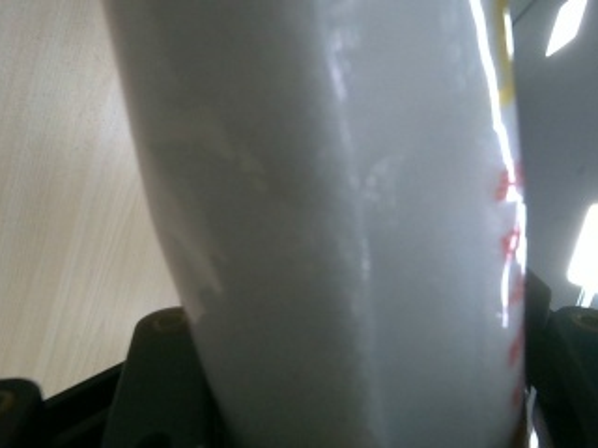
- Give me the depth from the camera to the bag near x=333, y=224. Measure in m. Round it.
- about 0.05 m
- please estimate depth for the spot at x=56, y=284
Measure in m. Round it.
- about 0.24 m
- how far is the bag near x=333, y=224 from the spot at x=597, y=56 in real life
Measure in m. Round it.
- about 3.60 m
